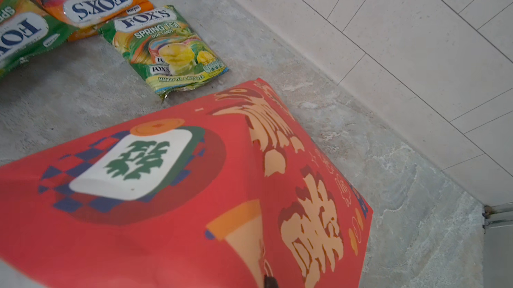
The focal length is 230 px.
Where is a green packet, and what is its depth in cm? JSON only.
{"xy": [154, 39], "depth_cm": 34.1}
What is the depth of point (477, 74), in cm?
39.2
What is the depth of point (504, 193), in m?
0.51
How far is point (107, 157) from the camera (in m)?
0.11
